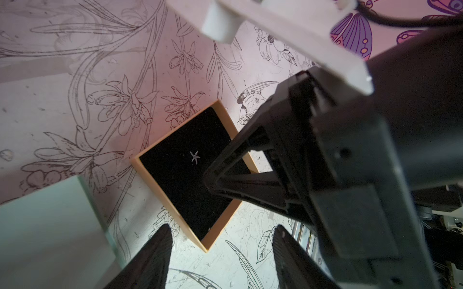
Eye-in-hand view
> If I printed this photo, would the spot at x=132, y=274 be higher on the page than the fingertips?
no
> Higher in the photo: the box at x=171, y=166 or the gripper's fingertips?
the box at x=171, y=166
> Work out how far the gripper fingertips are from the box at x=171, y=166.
6.4cm
